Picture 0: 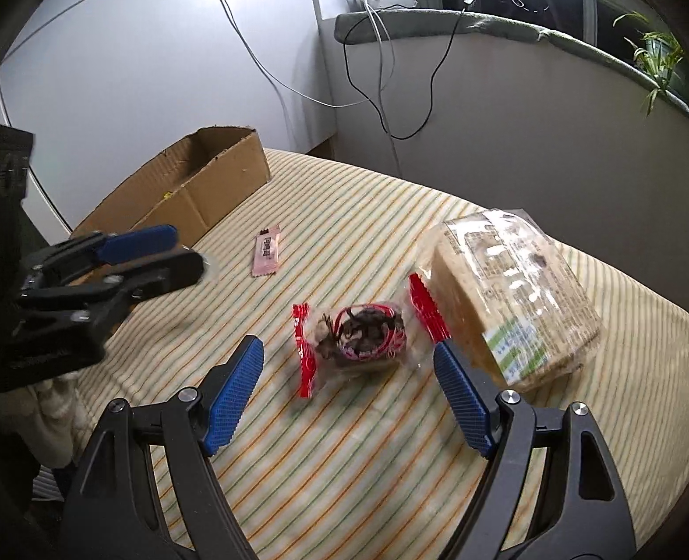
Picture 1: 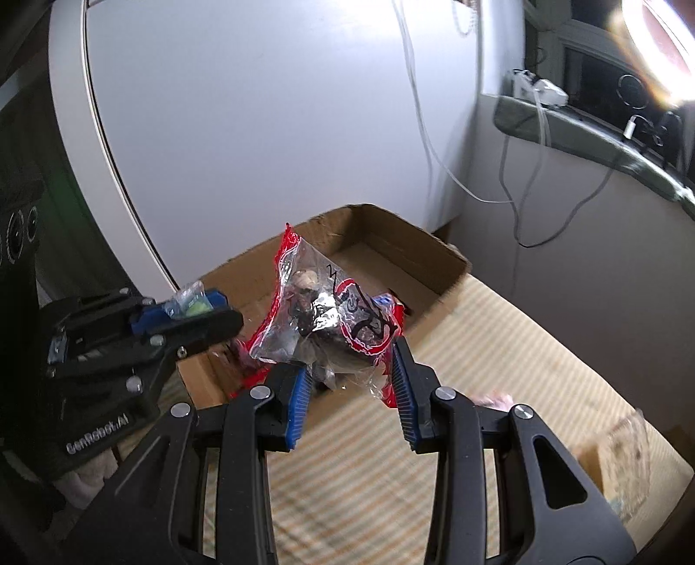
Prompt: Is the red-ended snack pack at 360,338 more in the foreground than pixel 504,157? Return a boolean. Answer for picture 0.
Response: True

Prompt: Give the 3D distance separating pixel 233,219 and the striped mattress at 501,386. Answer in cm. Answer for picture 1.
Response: 33.1

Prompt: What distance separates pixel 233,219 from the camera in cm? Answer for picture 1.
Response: 28.5

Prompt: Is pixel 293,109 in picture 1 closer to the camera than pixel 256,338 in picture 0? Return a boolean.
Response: False

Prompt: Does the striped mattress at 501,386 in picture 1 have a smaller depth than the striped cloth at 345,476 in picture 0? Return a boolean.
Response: False

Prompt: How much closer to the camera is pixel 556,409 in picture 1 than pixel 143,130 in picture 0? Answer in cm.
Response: 10.4

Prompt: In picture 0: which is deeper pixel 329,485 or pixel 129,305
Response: pixel 329,485

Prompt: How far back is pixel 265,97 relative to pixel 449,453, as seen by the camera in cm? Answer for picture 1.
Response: 17.3

